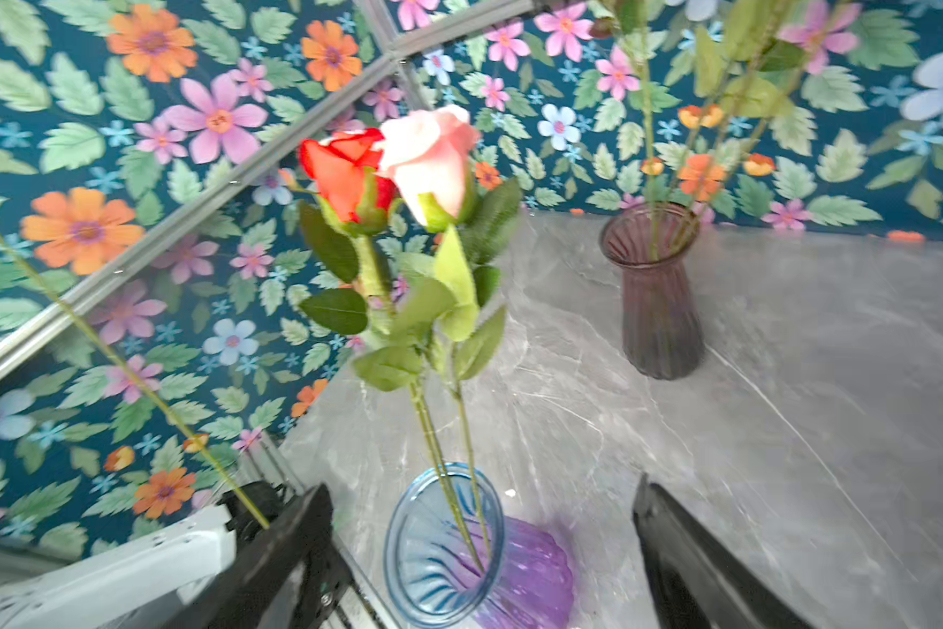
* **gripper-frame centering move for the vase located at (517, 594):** Right 39 millimetres, then down 294 millimetres.
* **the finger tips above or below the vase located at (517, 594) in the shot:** Above.
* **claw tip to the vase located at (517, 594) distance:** 321 millimetres.
